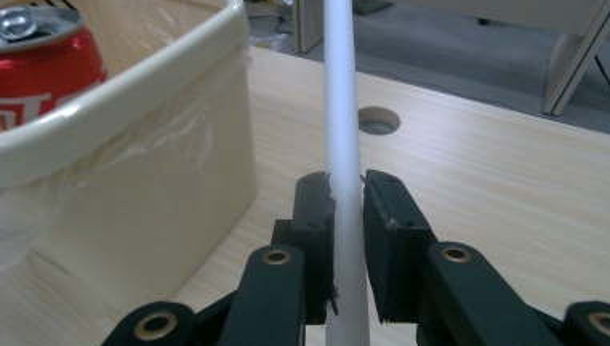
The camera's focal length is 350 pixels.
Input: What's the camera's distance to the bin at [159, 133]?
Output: 16.1 cm.
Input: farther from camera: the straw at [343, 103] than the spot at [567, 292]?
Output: No.
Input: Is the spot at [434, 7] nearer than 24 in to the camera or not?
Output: No.
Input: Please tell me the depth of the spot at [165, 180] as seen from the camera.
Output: 17.8 cm.
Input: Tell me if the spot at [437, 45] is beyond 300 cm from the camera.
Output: No.
